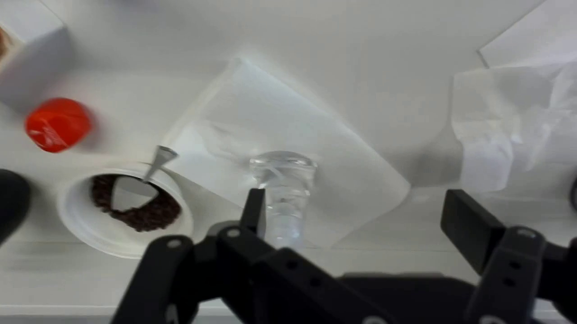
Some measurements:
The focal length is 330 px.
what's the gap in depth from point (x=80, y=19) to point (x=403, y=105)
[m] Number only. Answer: 0.065
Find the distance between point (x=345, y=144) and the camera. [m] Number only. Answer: 0.409
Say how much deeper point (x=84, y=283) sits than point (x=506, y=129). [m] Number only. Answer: 0.185
